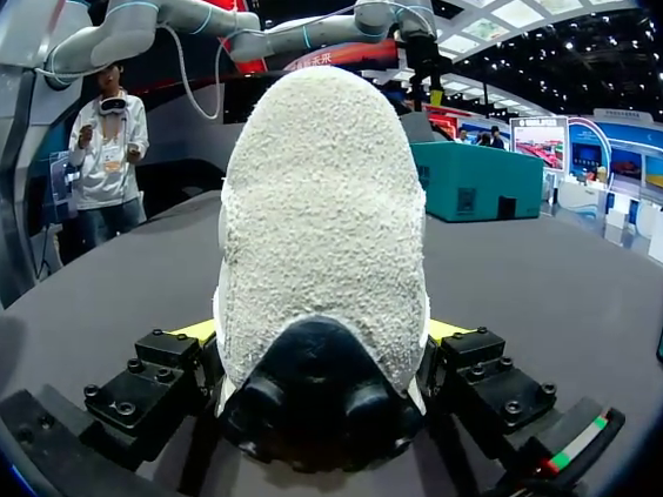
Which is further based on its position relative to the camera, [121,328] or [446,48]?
[446,48]

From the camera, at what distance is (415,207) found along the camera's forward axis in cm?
7.2

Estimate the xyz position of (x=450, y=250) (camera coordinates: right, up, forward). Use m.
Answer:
(0.146, -0.005, 0.281)

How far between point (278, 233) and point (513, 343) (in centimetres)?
16.0

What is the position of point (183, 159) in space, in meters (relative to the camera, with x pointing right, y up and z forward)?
(-1.621, 0.963, 2.272)

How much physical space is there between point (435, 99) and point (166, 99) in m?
3.07

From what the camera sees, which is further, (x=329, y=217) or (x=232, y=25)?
(x=232, y=25)

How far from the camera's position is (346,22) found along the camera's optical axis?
0.46 m

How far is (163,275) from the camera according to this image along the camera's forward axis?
21.7 centimetres

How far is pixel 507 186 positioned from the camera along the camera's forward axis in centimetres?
39.4

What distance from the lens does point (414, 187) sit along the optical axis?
0.237ft

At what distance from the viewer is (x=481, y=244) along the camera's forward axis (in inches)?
11.57

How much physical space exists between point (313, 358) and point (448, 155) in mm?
419

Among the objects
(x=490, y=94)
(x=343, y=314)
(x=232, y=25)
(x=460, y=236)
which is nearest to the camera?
(x=343, y=314)

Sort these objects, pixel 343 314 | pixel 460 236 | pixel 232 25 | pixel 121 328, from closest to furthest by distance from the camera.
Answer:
1. pixel 343 314
2. pixel 121 328
3. pixel 460 236
4. pixel 232 25

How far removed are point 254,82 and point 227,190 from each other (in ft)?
9.43

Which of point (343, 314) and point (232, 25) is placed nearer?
point (343, 314)

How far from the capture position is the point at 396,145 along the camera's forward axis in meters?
0.07

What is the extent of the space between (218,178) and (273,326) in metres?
2.77

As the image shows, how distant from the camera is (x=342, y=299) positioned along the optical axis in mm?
64

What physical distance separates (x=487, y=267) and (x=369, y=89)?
0.779 feet

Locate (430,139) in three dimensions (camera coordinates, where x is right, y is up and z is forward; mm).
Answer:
(349, 371, 756)

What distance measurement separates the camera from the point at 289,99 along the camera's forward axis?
66 millimetres
